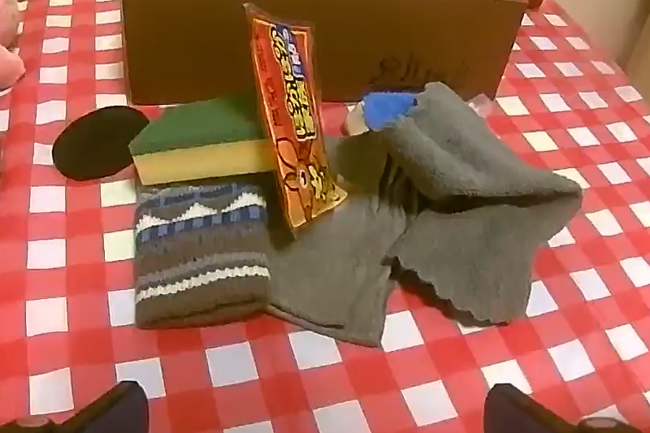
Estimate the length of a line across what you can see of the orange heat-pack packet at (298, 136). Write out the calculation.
Physical span ≈ 13.8 cm
Opposite edges: (275, 20), (315, 218)
Apparent span = √((315 − 275)² + (218 − 20)²) = 202 px
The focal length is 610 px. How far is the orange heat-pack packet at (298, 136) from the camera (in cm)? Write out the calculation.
Distance from the camera = focal length × physical span ÷ apparent span = 610 × 13.8 ÷ 202 = 41.7 cm
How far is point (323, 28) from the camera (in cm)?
47.2
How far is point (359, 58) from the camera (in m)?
0.500
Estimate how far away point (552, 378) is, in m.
0.377
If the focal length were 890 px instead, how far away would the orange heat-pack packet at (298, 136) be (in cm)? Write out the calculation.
Distance from the camera = focal length × physical span ÷ apparent span = 890 × 13.8 ÷ 202 = 60.8 cm
